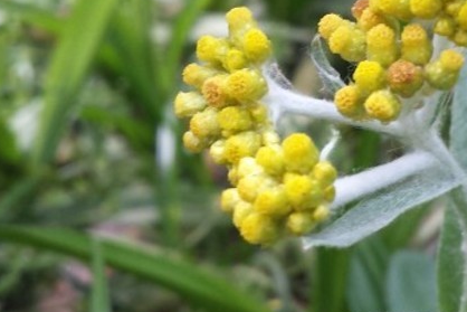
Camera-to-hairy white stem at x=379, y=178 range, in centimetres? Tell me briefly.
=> It's roughly 16.3 centimeters from the lens.
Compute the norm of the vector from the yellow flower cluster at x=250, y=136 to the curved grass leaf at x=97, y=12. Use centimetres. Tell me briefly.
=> It's about 17.0 centimeters.
